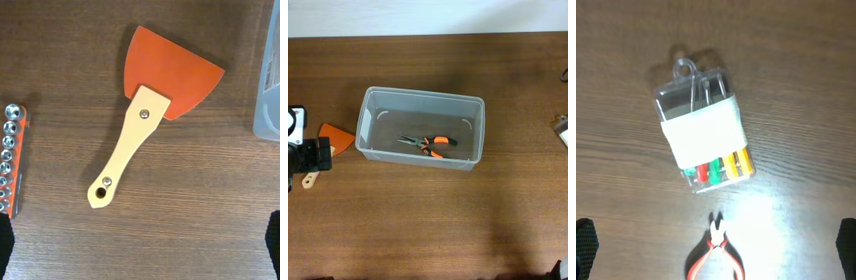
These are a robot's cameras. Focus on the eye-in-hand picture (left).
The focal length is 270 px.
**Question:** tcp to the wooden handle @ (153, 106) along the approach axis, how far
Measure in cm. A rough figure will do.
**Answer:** About 18 centimetres.

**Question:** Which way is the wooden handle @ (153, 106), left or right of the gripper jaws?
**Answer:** Right.

